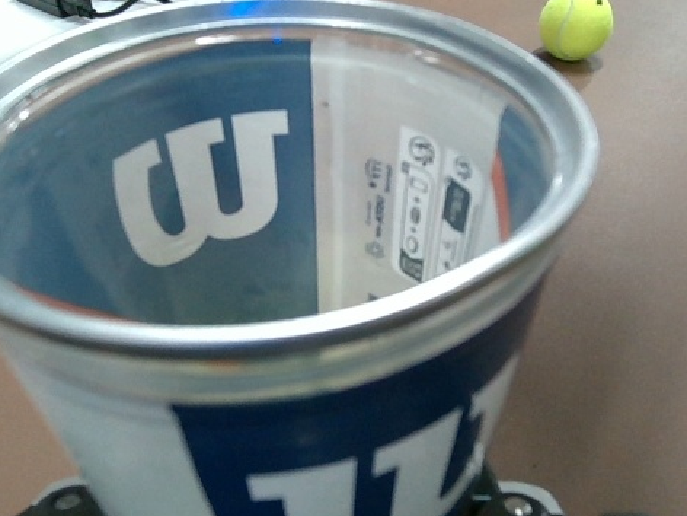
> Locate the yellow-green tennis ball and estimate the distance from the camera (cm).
577,22, 51.9 centimetres
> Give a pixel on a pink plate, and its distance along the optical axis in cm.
I can't spot any pink plate.
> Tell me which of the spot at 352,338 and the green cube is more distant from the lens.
No green cube in view, so I can't say.
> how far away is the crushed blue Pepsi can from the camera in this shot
I can't tell, because I don't see any crushed blue Pepsi can.
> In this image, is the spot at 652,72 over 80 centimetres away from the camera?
nope
